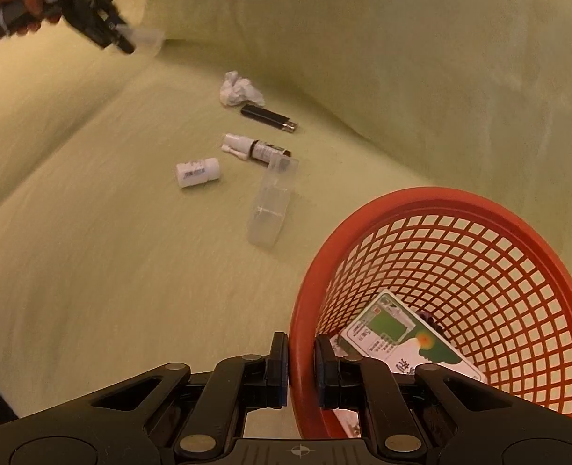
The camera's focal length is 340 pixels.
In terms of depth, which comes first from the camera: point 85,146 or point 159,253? point 159,253
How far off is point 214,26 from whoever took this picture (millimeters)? 390
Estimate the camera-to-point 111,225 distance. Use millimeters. 302
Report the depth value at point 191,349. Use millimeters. 261
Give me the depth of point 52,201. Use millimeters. 301
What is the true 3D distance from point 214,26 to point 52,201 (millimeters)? 305
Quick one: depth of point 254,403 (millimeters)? 85
